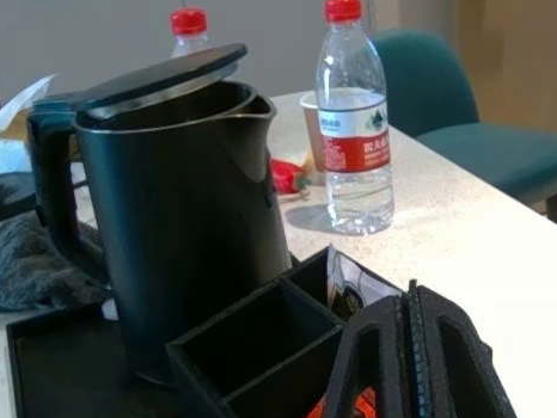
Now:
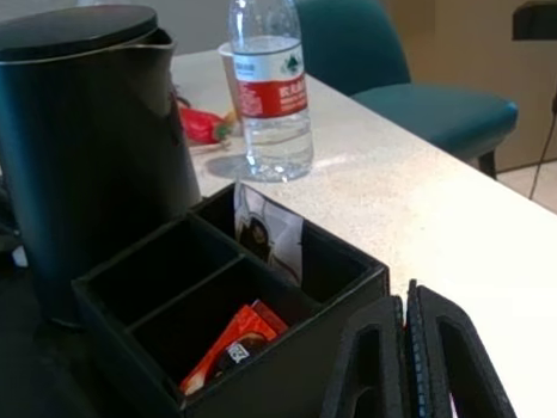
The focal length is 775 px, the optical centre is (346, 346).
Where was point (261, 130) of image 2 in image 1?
[343, 184]
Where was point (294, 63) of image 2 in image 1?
[379, 119]
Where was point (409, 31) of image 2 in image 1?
[476, 69]
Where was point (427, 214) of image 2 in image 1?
[511, 273]
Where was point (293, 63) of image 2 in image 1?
[378, 119]
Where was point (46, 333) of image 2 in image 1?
[134, 389]
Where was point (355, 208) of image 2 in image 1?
[437, 264]
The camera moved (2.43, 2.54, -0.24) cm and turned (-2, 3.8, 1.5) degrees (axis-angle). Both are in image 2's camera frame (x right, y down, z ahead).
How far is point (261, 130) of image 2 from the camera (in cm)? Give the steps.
Same point in image 1: (343, 184)
Lens distortion: small
Without the rotation = (343, 184) rotated by (2, -3.8, -1.5) degrees = (287, 156)
Shift in x = 287 - 261 = 26 px
Pixels from centre = 287 - 346 = -59 px
Depth = (focal length × move right - pixels from centre × move ahead) / shift = (775 × 2.43 - (-59) × (-0.24)) / 26 = (1883.25 - 14.16) / 26 = 1869.09 / 26 = 71.9 cm
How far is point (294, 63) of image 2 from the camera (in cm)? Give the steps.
Same point in image 1: (379, 119)
Lens distortion: small
Without the rotation = (379, 119) rotated by (2, -3.8, -1.5) degrees = (321, 89)
Shift in x = 321 - 294 = 27 px
Pixels from centre = 321 - 346 = -25 px
Depth = (focal length × move right - pixels from centre × move ahead) / shift = (775 × 2.43 - (-25) × (-0.24)) / 27 = (1883.25 - 6) / 27 = 1877.25 / 27 = 69.5 cm
